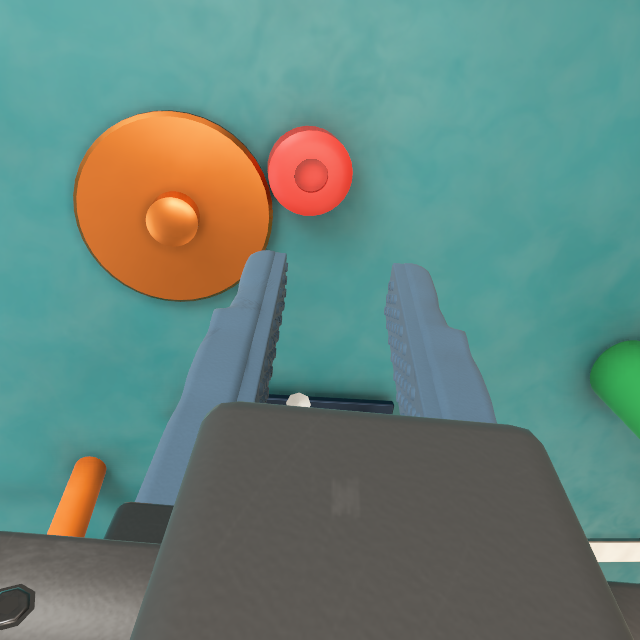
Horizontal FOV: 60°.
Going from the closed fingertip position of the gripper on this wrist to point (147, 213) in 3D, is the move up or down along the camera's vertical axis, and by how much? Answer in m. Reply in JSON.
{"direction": "up", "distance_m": 0.063}

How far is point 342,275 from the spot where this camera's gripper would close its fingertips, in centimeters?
28.9

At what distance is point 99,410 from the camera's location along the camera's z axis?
489 millimetres

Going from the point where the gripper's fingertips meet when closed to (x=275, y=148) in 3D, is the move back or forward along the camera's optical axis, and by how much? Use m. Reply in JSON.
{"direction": "forward", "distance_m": 0.218}

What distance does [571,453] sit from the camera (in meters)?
0.576

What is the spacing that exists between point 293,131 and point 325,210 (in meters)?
0.059

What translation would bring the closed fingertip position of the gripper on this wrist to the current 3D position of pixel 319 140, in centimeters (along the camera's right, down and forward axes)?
(-0.5, -11.2, 21.3)

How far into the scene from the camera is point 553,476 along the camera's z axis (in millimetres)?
46

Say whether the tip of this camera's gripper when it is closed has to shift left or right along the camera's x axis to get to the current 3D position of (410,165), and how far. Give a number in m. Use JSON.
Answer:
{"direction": "right", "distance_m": 0.063}

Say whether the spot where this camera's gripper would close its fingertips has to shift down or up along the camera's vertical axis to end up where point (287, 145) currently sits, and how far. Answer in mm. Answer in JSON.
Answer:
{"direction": "up", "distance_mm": 108}

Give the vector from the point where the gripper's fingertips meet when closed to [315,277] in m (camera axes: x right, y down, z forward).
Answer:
(-0.009, -0.023, 0.286)

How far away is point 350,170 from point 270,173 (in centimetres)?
5.7

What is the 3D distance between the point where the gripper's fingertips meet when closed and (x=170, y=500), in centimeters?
10.0

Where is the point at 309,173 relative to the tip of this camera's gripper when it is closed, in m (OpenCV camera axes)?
(-0.013, -0.092, 0.225)

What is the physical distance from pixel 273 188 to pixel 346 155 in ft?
0.184

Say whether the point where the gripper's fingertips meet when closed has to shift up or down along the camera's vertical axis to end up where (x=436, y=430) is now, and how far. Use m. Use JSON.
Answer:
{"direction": "down", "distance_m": 0.021}

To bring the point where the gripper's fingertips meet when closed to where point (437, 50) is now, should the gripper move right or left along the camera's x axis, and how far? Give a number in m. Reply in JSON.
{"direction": "right", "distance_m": 0.076}

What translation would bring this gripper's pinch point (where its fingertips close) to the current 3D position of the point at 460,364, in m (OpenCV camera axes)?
(0.025, 0.021, -0.051)

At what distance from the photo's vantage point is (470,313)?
1.593 ft

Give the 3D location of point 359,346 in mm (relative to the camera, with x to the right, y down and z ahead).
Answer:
(35, 23, 488)
